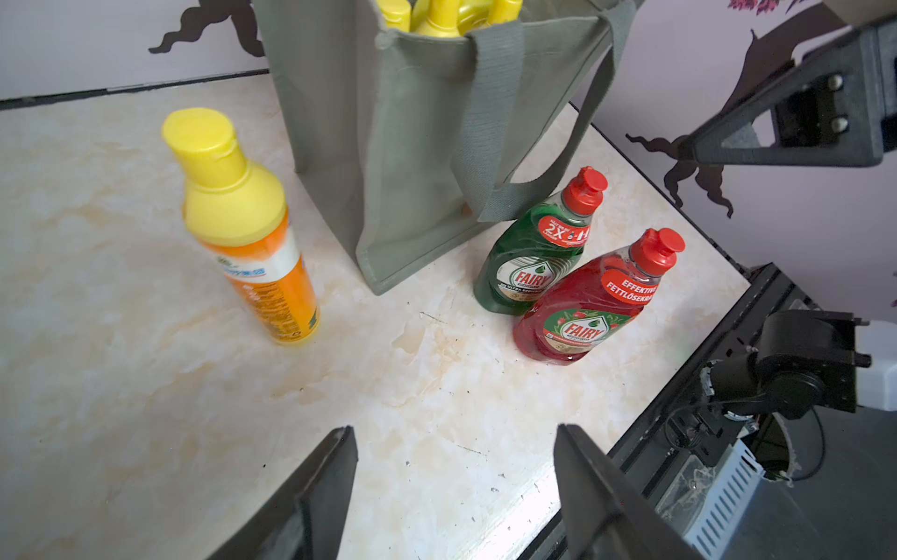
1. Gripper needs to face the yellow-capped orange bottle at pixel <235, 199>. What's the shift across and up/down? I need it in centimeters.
11.3 centimetres to the left and 4.5 centimetres up
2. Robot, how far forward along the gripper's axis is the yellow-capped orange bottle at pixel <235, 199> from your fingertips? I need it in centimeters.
9.8 centimetres
